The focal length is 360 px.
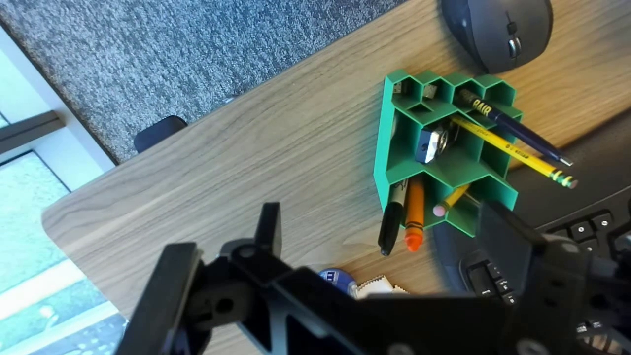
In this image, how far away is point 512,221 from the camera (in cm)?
13.5

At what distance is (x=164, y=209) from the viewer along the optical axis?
423 millimetres

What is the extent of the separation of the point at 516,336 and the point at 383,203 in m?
0.250

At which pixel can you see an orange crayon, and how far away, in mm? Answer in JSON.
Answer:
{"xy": [415, 207], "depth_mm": 307}

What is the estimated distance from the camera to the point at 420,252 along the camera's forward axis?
1.390 feet

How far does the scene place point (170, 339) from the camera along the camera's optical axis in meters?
0.081

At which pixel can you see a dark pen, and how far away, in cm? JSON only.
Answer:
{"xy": [523, 129], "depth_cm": 26.5}

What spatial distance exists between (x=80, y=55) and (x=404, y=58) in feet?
3.706

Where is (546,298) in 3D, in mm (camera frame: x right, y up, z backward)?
(55, -29, -86)

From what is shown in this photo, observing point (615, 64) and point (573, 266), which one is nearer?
point (573, 266)

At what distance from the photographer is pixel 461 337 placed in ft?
0.269

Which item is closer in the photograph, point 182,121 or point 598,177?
point 598,177

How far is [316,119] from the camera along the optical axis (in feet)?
1.200

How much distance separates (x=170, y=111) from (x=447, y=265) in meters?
1.014

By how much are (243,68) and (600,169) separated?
0.938 meters

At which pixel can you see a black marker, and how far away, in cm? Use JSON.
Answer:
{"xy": [393, 216], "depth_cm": 29.6}

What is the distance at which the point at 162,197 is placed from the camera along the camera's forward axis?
41.7 cm

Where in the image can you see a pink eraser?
[439,210]

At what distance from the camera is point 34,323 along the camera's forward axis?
144.1cm

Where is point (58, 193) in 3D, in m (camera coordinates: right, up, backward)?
(-0.876, -0.054, -1.237)

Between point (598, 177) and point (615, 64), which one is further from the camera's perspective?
point (598, 177)
